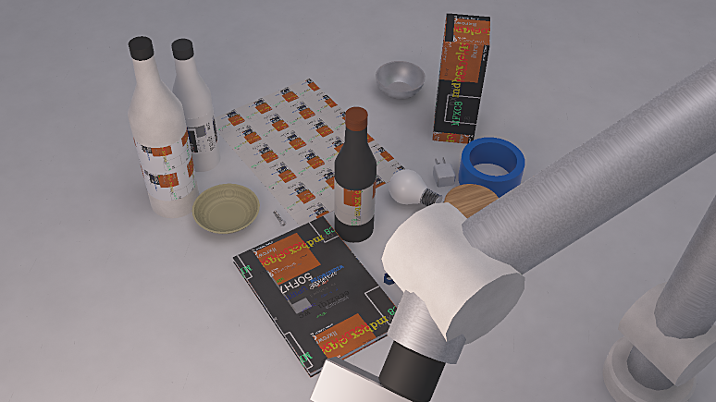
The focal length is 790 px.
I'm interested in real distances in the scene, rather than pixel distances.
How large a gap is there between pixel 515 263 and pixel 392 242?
10.5 cm

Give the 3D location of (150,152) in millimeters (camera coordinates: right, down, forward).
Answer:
(-293, -69, 1113)

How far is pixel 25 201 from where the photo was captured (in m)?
1.236

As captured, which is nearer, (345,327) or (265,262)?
(345,327)

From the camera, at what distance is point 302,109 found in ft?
4.575

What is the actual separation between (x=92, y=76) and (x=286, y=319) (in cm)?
66.1

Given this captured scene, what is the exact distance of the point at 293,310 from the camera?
1.092 meters

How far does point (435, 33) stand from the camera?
155.6cm

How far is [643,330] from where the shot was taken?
936 mm

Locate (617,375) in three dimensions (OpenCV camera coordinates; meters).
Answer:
(0.331, 0.223, 1.005)

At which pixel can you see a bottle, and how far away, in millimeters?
[195, 107], 1187 millimeters

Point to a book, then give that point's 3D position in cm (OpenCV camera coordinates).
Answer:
(317,294), at (-5.7, 13.2, 111.1)

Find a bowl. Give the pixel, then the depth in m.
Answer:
(400, 79), 1.446 m

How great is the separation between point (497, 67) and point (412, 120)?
229 millimetres

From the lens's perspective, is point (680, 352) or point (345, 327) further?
point (345, 327)

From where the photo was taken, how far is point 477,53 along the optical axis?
1.202 meters

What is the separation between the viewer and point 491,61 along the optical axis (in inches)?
59.01

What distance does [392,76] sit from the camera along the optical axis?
1444 millimetres

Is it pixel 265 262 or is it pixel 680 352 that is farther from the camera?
pixel 265 262

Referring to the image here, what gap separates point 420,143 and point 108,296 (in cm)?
56.1
